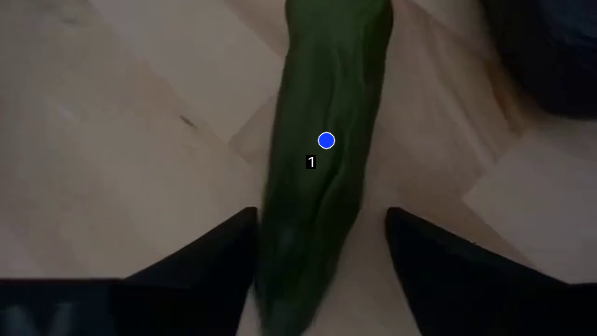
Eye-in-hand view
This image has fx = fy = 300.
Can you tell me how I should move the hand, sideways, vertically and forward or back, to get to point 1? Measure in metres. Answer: Left: 0.002 metres, up: 0.032 metres, back: 0.006 metres.
